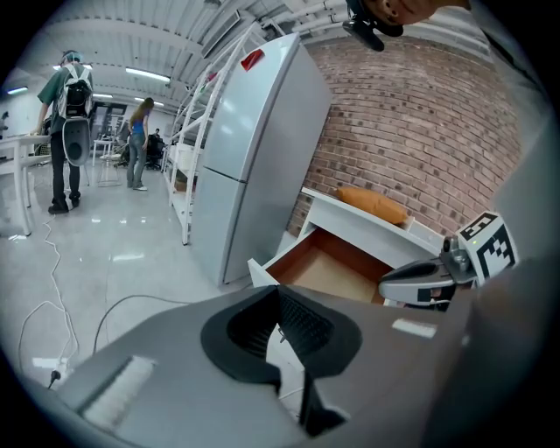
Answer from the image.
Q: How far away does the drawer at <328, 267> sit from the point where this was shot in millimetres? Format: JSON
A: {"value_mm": 438}
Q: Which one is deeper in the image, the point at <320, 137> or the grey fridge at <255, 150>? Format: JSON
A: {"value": "point at <320, 137>"}
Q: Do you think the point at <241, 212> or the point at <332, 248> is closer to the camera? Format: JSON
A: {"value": "point at <332, 248>"}
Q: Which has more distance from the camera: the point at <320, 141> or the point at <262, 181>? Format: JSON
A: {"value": "point at <320, 141>"}
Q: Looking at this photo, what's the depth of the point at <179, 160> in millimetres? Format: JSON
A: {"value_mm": 828}
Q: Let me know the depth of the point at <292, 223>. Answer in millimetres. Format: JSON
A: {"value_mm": 1089}
